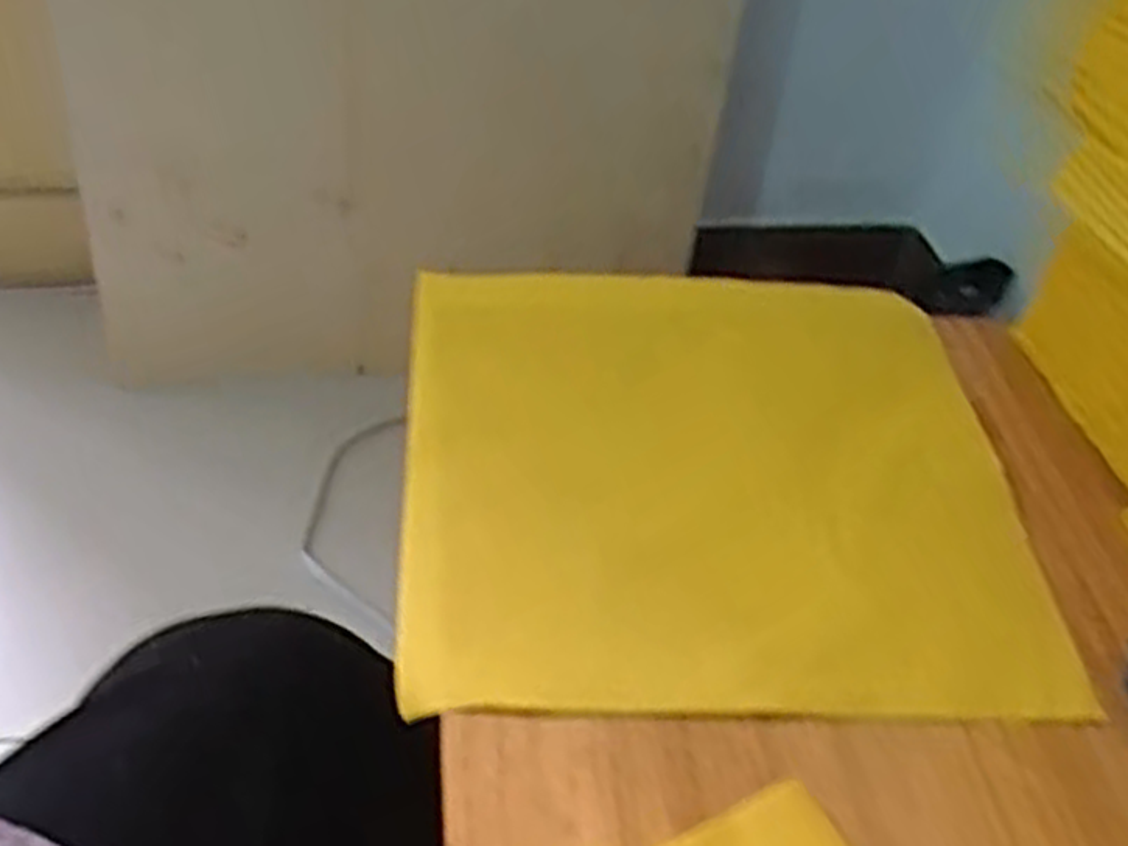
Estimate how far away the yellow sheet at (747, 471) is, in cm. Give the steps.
Edges: (395, 693), (1099, 702)
Physical size ~ 35.1 cm
Size in the image = sqrt((1099 - 395)**2 + (702 - 693)**2) = 704 px
Focal length ~ 1170 px
Depth = focal length * physical size / size in the image = 1170 * 35.1 / 704 = 58.3 cm
